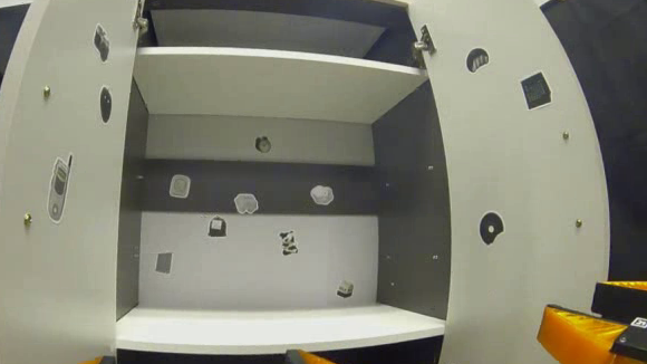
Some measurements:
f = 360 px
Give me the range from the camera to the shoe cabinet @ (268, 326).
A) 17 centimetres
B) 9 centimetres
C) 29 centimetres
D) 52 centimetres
D)
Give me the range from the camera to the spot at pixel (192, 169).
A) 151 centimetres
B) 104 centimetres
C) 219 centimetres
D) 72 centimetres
D)
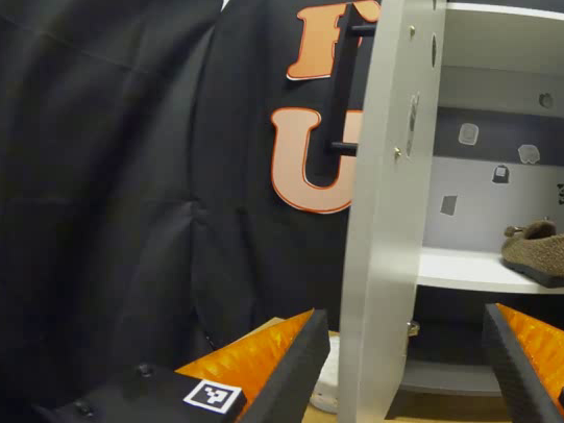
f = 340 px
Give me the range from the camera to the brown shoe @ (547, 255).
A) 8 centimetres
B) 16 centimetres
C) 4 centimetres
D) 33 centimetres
D)
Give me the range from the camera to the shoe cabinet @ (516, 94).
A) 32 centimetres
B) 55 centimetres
B)
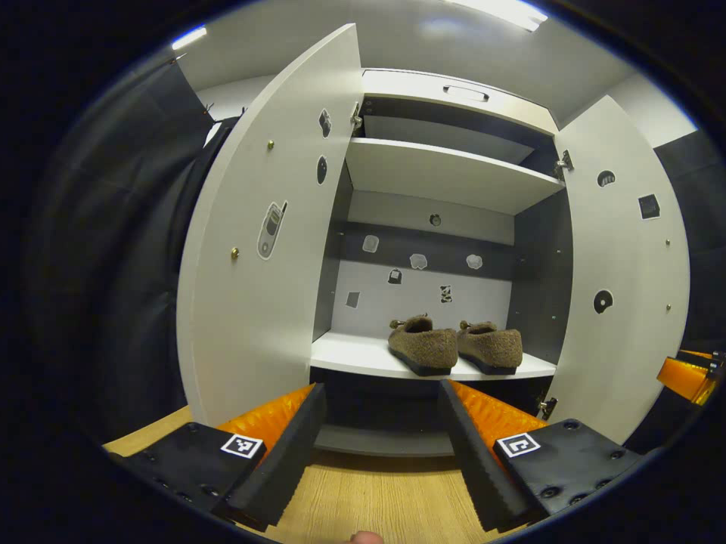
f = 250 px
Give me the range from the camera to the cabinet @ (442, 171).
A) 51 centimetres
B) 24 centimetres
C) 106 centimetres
A)
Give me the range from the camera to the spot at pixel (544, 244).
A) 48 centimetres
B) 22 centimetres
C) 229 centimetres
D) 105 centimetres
A)
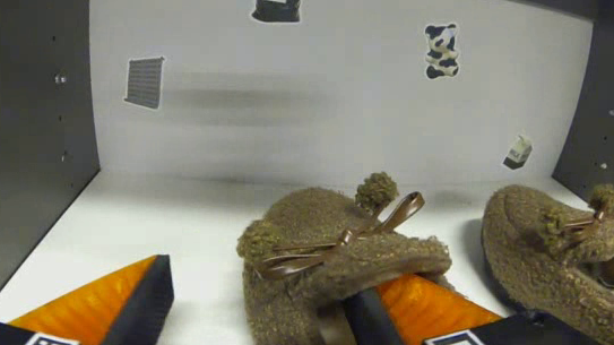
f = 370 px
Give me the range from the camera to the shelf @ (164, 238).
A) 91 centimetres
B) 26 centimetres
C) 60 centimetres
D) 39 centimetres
B)
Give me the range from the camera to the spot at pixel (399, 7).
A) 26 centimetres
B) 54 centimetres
A)
